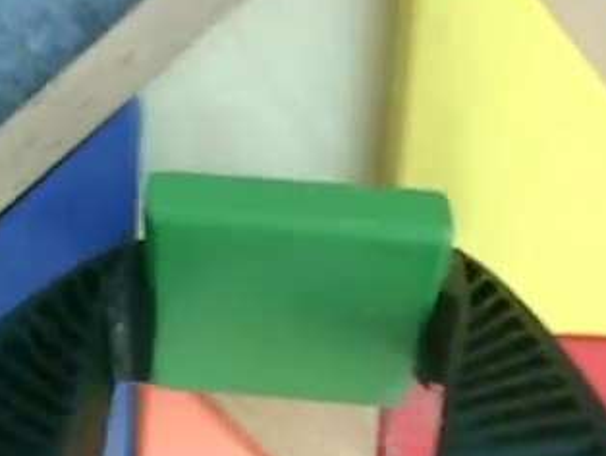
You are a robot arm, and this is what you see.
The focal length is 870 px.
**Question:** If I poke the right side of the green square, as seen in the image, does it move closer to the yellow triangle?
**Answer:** no

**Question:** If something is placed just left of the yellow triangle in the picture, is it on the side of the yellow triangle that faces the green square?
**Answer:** yes

